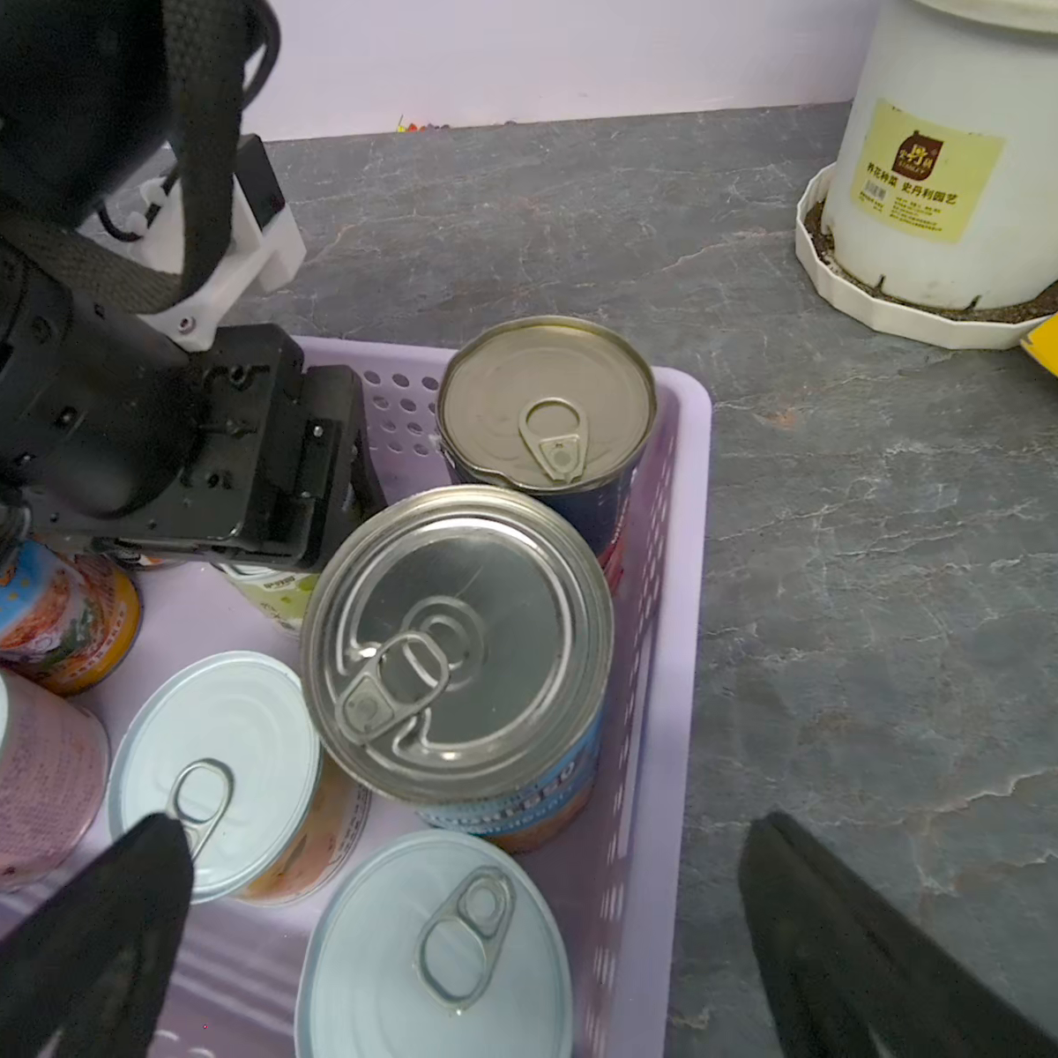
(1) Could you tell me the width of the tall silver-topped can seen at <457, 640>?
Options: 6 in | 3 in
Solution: 3 in
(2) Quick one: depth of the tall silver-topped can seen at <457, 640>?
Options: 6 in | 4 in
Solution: 6 in
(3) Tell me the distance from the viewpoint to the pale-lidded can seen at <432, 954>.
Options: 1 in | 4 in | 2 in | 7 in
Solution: 7 in
